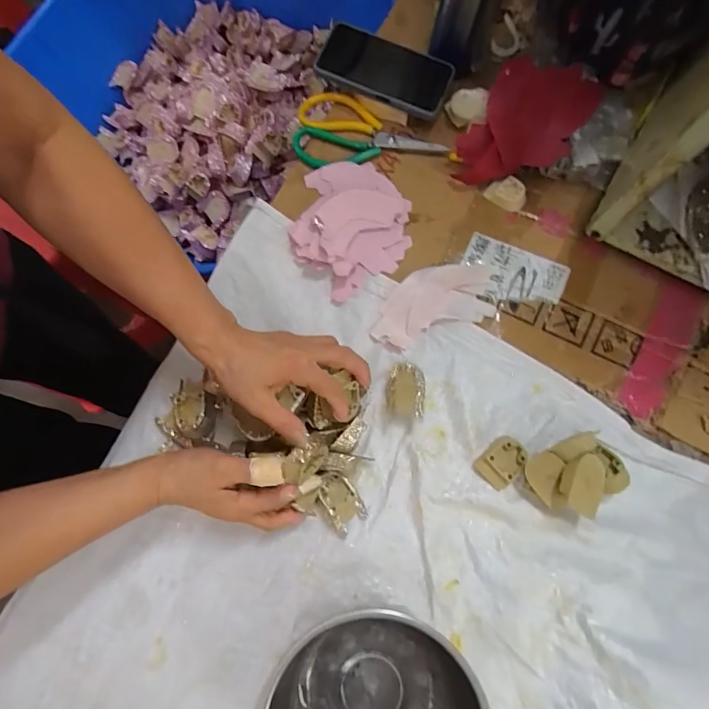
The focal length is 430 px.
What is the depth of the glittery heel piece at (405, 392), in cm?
47.5
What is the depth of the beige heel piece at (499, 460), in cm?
45.2
